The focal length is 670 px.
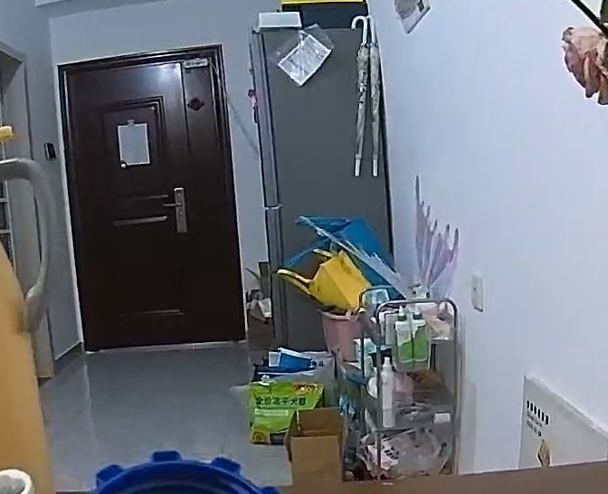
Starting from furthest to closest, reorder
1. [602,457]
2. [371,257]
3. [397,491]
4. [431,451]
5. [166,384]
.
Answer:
[166,384]
[371,257]
[431,451]
[602,457]
[397,491]

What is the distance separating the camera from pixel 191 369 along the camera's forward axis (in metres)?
4.171

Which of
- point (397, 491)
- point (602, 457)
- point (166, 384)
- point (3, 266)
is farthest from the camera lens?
point (166, 384)

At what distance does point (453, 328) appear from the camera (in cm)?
198.1

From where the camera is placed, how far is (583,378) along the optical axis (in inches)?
46.84

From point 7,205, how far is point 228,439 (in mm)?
2074

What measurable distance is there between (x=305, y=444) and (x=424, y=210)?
0.933m

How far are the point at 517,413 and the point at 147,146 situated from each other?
12.083 ft

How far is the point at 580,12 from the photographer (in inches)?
43.06

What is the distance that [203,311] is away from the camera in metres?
4.706

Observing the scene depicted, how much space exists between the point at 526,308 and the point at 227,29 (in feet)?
12.123

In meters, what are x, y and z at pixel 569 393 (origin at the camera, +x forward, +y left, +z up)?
(1.246, -0.536, -0.265)

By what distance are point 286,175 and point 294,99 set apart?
35.5 centimetres

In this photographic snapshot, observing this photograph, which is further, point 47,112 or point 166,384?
point 47,112

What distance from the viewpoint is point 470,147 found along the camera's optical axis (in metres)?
1.837

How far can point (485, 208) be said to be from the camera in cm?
175.6

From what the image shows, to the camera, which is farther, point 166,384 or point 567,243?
point 166,384

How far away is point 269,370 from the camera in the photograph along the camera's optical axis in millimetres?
2924

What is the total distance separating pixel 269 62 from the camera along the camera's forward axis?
2994 millimetres

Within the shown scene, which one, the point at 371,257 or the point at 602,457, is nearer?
the point at 602,457

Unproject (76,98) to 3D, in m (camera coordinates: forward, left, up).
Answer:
(4.615, 1.592, 1.120)

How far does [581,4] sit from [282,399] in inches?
96.98

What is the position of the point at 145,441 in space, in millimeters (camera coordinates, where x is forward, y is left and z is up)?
(2931, 720, -884)
